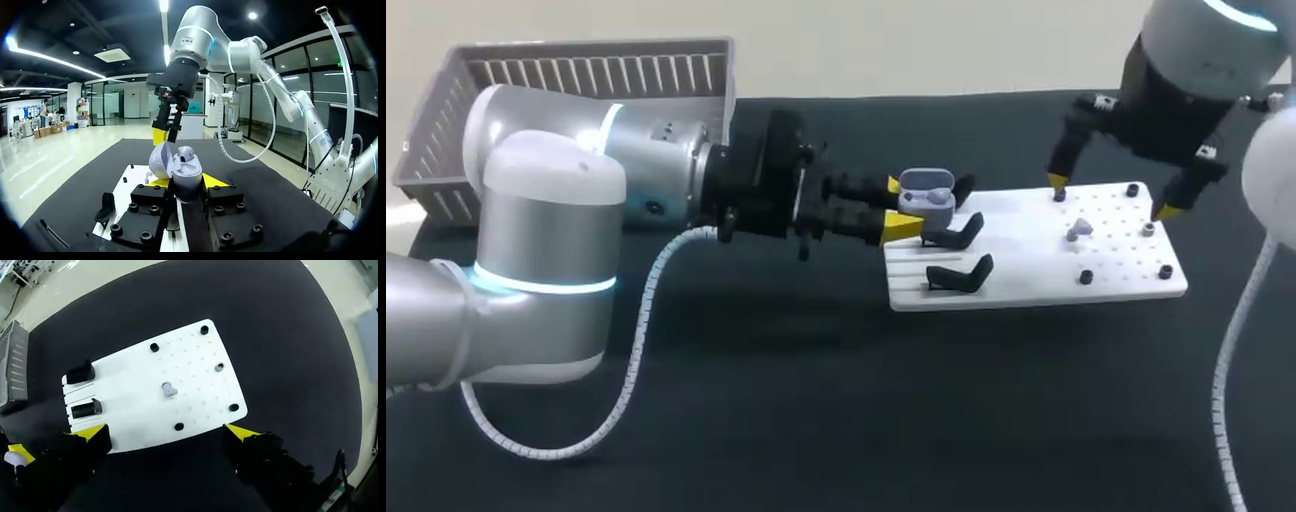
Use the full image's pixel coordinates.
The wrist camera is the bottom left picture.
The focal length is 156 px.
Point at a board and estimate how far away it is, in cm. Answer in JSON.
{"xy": [135, 394], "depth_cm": 22.8}
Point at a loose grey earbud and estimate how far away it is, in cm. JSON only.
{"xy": [169, 389], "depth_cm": 19.1}
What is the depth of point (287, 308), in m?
0.224
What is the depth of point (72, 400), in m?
0.243
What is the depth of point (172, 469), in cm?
20.3
